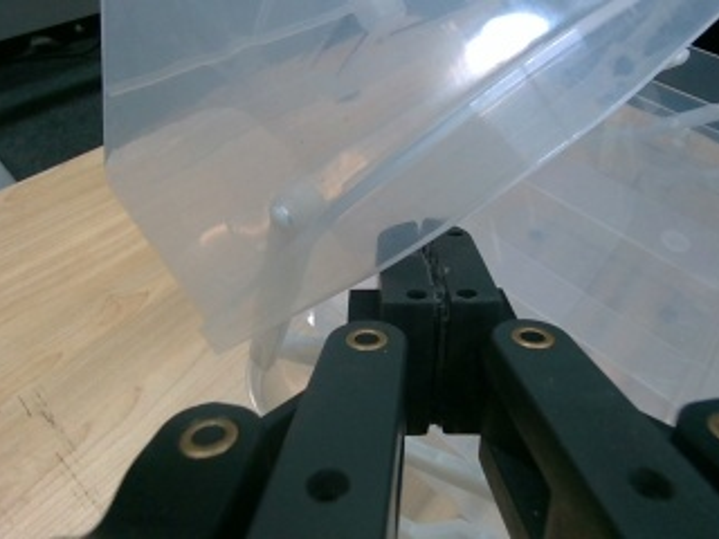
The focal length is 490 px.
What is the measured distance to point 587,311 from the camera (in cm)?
36.3

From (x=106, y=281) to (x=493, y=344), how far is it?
1.169ft

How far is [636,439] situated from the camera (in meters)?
0.05

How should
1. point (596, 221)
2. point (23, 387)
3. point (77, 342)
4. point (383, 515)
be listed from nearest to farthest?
point (383, 515), point (23, 387), point (77, 342), point (596, 221)

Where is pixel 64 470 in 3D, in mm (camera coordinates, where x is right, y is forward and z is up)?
(-166, 280, -113)

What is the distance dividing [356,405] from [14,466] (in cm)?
30.4

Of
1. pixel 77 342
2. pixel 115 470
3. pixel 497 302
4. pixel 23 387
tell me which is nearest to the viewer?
pixel 497 302

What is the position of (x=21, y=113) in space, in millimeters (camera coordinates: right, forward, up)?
(-1045, 1543, 484)

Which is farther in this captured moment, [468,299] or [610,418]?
[468,299]

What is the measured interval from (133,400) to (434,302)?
0.28 m

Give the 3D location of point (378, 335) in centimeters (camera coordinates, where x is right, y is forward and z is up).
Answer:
(0.3, 7.9, -1.1)

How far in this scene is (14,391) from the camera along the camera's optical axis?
309mm

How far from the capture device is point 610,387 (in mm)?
64

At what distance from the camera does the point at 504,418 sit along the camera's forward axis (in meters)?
0.08

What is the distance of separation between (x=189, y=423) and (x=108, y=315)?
1.065 ft

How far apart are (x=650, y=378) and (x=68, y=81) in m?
1.92

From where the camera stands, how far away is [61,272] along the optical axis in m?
0.37

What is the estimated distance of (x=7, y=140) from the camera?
4.777ft

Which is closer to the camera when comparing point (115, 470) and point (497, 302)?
point (497, 302)

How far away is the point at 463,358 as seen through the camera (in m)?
0.09

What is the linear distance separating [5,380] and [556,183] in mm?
452

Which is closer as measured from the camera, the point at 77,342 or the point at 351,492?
the point at 351,492

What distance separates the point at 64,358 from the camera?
0.33 meters
